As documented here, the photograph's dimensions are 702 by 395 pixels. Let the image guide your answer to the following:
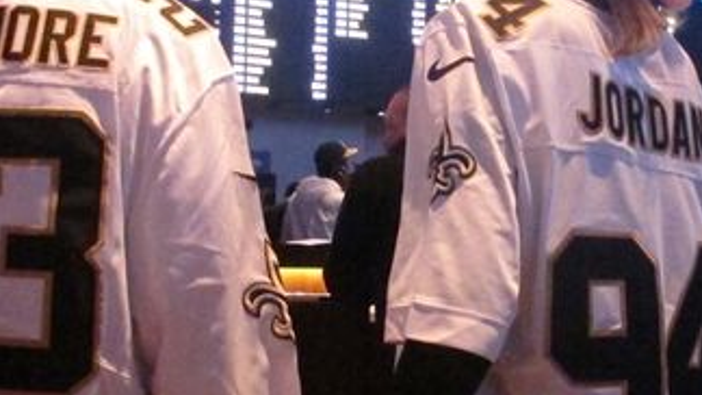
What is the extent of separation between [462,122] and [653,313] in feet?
0.91

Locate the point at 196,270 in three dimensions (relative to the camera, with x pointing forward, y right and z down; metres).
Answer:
(1.40, -0.14, 0.07)

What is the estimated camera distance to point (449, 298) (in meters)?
1.37

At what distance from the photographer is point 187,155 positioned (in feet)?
4.68

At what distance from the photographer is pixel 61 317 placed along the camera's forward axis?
4.57 feet

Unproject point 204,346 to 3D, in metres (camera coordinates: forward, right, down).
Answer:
(1.39, -0.13, 0.14)

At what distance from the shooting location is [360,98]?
849 centimetres

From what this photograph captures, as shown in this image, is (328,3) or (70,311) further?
(328,3)

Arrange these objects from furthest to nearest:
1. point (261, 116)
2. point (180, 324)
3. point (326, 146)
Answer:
point (261, 116)
point (326, 146)
point (180, 324)

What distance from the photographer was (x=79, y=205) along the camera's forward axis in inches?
55.3

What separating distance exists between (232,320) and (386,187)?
2.31 meters

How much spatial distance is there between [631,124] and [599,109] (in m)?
0.05

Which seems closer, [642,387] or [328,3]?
[642,387]

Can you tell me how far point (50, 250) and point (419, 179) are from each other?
1.16 feet

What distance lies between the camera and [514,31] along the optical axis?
1.47m

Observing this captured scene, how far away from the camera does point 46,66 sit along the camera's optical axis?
1424mm

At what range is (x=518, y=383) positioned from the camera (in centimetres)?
143

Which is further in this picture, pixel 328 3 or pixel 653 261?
pixel 328 3

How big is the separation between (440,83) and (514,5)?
0.38ft

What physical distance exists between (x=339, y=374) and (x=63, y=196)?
9.38 feet

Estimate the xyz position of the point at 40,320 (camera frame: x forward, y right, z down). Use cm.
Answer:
(139, -28, 11)

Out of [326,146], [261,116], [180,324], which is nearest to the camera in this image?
[180,324]

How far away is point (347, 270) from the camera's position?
382 cm
